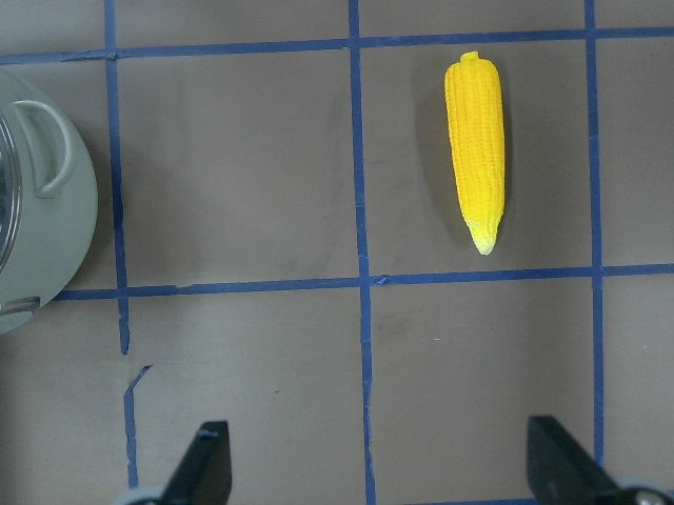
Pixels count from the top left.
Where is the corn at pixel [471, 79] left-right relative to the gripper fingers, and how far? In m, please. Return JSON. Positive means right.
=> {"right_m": 0.105}
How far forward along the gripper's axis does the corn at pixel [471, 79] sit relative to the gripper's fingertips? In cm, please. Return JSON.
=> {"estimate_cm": 30.3}
